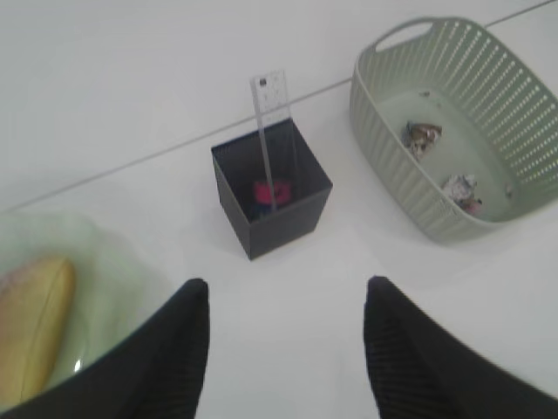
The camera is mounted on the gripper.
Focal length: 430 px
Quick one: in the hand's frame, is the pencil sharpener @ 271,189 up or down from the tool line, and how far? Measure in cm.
Down 5.6 cm.

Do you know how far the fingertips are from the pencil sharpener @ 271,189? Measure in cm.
About 25.3 cm.

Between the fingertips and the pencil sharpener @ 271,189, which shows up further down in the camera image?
The fingertips.

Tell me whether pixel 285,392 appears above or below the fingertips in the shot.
Below.

